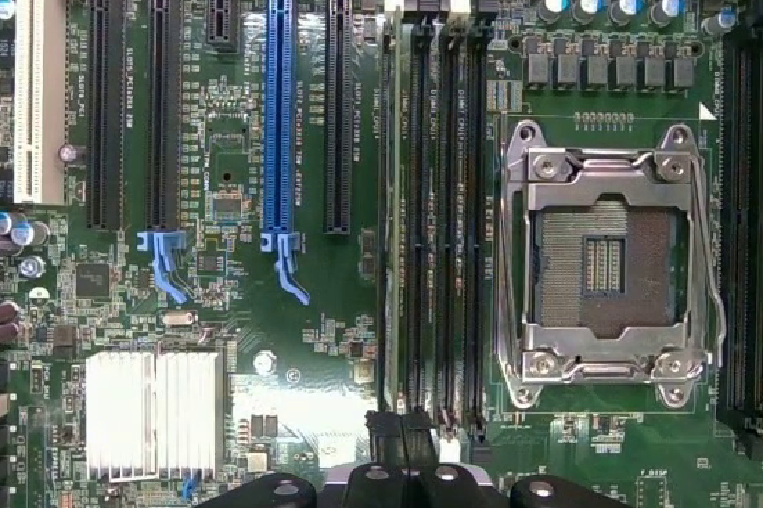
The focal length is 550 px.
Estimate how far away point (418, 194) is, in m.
0.196
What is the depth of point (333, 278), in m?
0.196
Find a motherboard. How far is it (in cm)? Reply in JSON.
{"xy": [299, 162], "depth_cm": 19.6}
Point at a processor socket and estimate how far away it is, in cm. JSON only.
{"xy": [604, 280], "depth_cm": 19.6}
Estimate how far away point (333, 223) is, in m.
0.193
